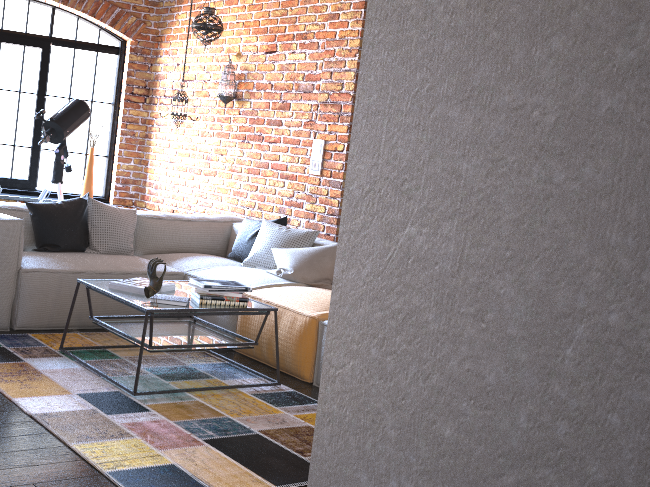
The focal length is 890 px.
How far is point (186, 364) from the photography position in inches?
187

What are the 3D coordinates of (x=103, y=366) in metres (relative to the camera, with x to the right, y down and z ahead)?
(-1.12, 0.63, 4.46)

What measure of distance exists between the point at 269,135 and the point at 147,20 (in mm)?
2281

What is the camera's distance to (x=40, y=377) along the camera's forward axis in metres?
4.11

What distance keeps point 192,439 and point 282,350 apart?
133 centimetres

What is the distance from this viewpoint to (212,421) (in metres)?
3.82

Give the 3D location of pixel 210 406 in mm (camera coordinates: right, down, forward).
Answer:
(-521, 740, 4033)

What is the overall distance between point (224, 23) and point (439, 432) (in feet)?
23.3

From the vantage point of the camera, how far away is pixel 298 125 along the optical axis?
6665 mm

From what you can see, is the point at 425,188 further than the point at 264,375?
No

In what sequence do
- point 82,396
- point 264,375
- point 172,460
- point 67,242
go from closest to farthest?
1. point 172,460
2. point 82,396
3. point 264,375
4. point 67,242

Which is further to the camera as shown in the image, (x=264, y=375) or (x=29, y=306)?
(x=29, y=306)

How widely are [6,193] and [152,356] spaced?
13.7 ft

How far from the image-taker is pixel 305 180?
658 centimetres

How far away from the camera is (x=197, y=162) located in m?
7.72

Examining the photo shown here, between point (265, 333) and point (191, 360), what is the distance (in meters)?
0.43

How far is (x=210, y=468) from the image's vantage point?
326 cm

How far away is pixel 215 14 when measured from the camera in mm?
7603

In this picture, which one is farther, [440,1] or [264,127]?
[264,127]

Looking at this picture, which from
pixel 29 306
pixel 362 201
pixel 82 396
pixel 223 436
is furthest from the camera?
pixel 29 306

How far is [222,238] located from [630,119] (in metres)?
6.09

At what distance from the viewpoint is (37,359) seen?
4.42m

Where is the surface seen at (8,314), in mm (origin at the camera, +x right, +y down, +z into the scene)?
(-1799, 406, 4948)
